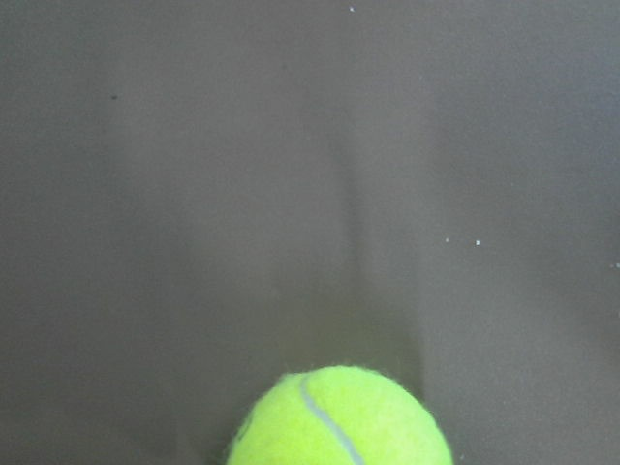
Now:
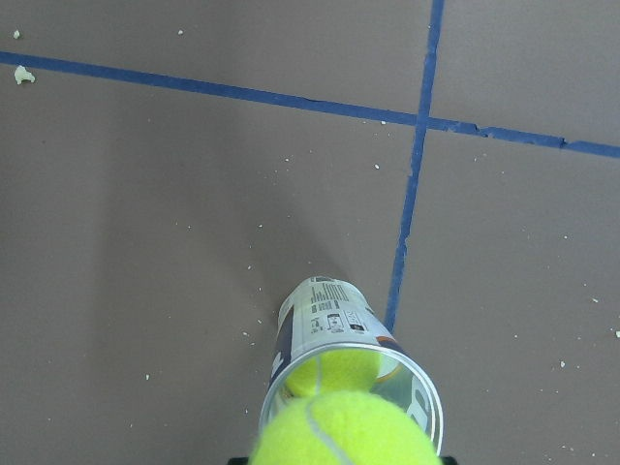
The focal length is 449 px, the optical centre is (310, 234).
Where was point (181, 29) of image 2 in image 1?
out of view
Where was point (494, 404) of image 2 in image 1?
out of view
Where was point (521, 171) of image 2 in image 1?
out of view
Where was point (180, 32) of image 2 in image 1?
out of view
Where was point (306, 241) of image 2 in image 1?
out of view
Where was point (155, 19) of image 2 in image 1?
out of view
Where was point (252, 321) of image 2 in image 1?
out of view
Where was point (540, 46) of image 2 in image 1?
out of view
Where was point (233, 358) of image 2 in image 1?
out of view
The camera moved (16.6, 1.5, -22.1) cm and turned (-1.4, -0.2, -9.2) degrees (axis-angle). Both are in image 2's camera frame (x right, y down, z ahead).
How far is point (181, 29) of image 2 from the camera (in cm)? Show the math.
Same point in image 1: out of view, so can't triangulate
Depth ≈ 38.0 cm
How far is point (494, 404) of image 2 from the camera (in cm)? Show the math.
Same point in image 1: out of view, so can't triangulate
Depth ≈ 40.7 cm
